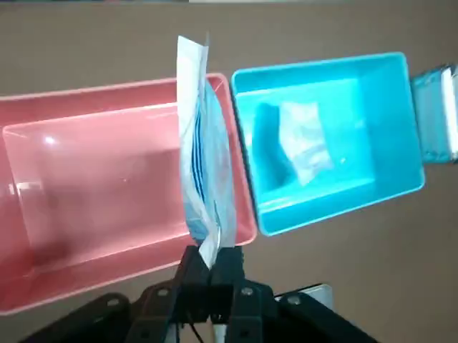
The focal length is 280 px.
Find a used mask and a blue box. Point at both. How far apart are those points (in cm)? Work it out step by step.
Used mask: at (300, 139), depth ≈ 49.2 cm
Blue box: at (329, 207), depth ≈ 47.0 cm
Gap across the image ≈ 12.6 cm
Depth gap = 49.2 − 47.0 = 2.2 cm
Total distance = √(gap across the image² + depth gap²) = √(12.6² + 2.2²) = 12.8 cm
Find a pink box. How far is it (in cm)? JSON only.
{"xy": [94, 93], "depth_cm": 33.6}
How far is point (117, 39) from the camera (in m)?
0.427
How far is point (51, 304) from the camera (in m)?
0.407
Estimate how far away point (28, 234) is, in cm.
39.4
